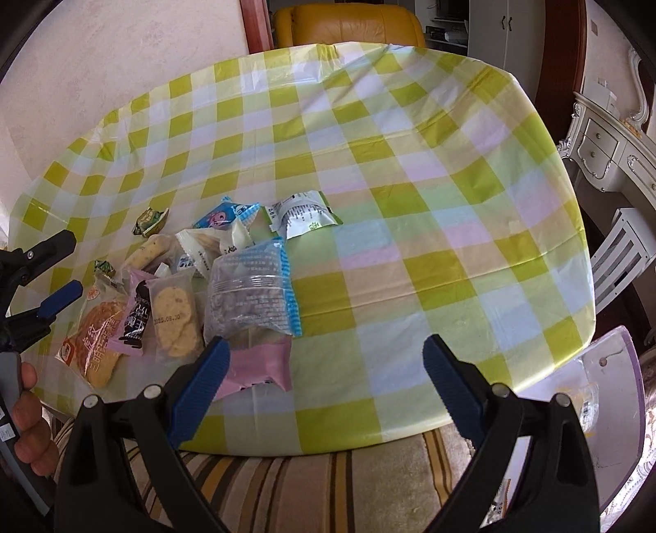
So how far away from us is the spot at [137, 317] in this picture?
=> It's 174 mm away.
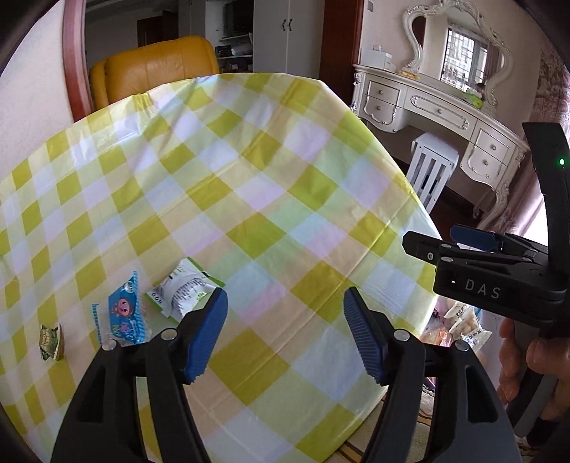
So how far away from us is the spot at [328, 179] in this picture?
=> It's 314 mm away.
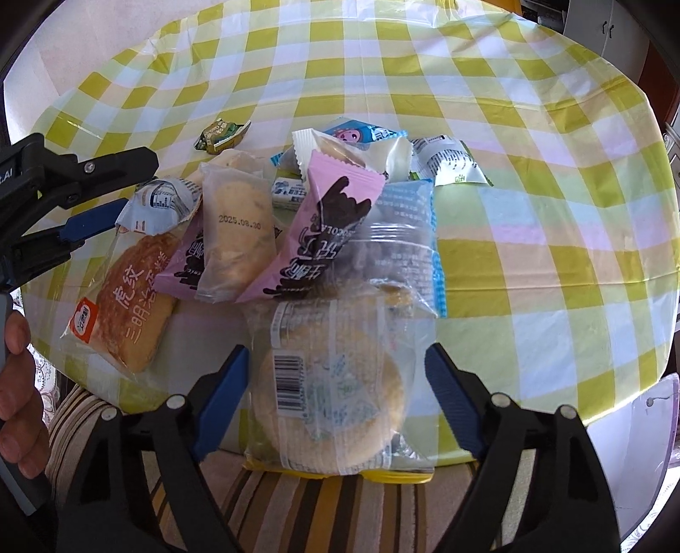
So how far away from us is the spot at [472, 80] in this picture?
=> It's 251 mm away.
